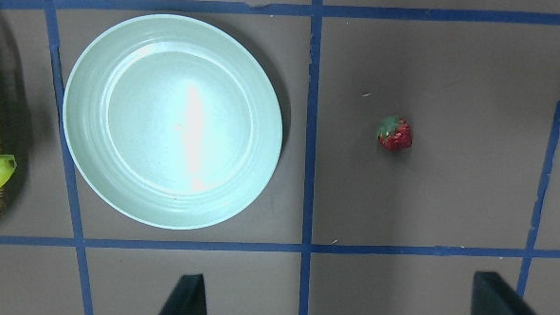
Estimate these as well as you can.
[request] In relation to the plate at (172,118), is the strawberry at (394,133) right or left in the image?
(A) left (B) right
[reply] (B)
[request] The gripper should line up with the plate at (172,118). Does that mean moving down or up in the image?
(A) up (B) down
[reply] (A)
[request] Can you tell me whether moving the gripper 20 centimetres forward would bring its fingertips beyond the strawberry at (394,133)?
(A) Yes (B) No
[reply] (B)
